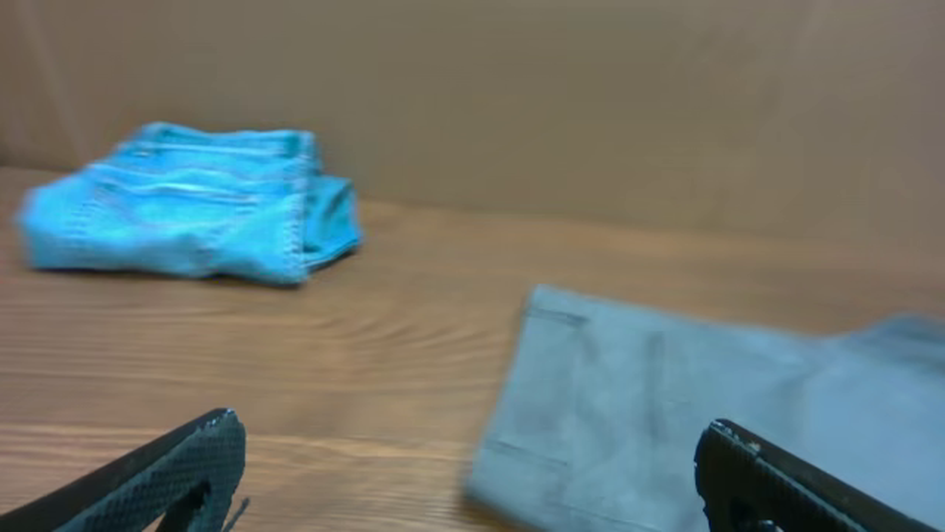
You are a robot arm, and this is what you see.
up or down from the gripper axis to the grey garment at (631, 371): Down.
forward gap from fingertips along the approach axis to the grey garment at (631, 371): 217 millimetres.
